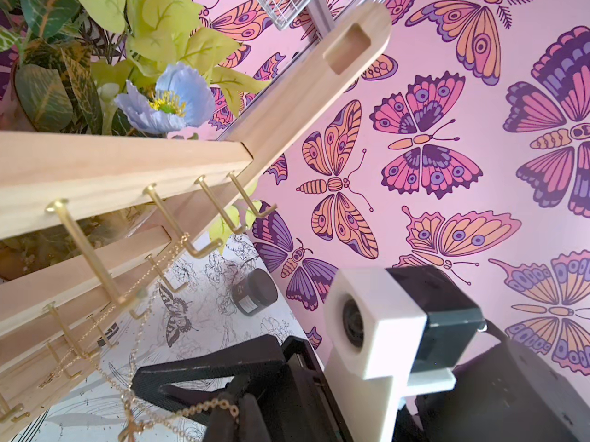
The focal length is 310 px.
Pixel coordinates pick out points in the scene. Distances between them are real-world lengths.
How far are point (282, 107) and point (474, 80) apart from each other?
23.85 inches

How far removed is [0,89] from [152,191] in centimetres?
39.0

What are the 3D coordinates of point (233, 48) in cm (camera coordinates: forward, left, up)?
(33.2, 6.8, 17.2)

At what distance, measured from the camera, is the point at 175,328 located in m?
0.411

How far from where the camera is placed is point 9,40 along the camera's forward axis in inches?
5.89

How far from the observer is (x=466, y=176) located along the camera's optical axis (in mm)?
679

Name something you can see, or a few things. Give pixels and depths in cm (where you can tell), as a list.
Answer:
- small pendant [131,431]
- necklace [195,409]
- top crossbar [2,171]: 5.7 cm

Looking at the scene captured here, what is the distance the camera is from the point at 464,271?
2.246 feet

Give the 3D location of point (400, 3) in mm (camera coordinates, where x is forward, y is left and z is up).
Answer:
(703, -203, 412)

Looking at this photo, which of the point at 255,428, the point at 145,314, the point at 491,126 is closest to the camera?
the point at 255,428

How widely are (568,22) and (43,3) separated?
0.771 metres

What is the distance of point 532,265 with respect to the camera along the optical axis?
2.138 ft

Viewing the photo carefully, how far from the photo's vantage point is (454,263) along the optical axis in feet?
2.259

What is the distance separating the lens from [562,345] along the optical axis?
64.1cm

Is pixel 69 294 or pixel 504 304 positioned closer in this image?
pixel 69 294

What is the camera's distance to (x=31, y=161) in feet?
0.211

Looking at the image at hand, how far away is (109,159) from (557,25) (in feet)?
2.572

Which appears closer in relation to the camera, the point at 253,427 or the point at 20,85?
the point at 253,427
